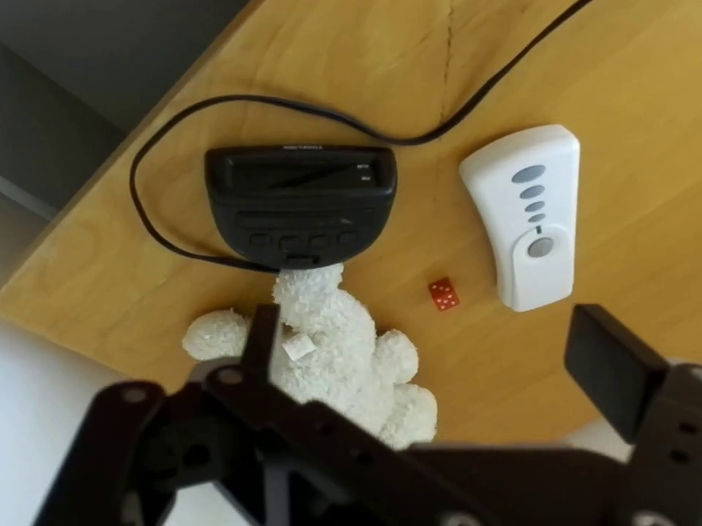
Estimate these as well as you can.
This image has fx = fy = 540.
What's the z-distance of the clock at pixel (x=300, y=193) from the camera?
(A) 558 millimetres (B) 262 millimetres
(B)
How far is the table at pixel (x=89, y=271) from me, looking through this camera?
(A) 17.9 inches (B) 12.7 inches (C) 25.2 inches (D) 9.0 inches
(B)
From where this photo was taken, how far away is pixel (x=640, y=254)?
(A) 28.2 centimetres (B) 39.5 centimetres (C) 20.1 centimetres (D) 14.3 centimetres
(B)
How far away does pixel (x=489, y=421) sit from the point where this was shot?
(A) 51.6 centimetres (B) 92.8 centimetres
(A)
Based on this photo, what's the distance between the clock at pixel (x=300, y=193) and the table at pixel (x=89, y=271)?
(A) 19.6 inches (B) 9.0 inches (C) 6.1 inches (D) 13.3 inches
(C)
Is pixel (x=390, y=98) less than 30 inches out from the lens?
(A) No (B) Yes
(B)
